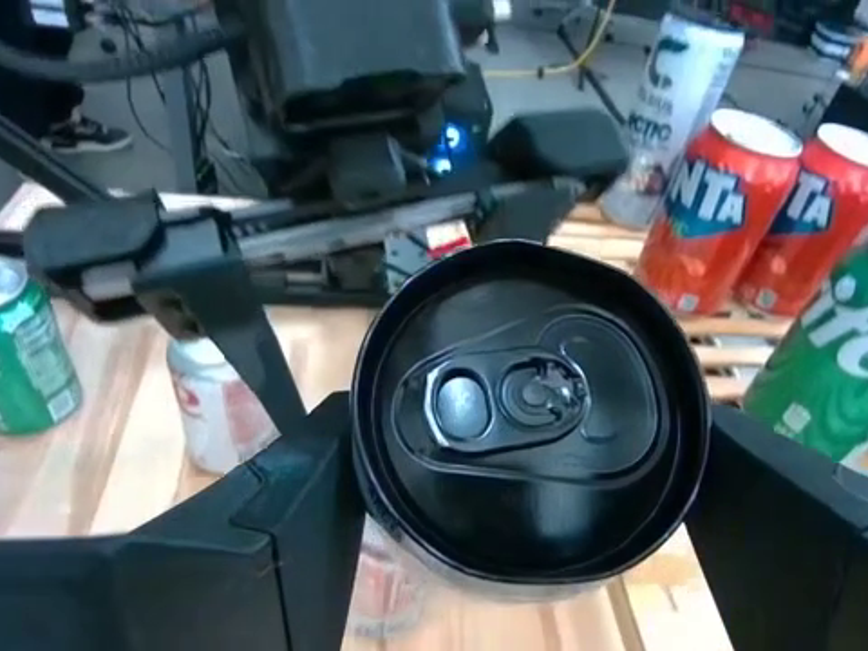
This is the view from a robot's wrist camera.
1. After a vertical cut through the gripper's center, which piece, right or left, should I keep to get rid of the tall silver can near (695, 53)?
left
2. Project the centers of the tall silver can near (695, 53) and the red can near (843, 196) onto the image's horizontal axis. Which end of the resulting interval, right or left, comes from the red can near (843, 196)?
right
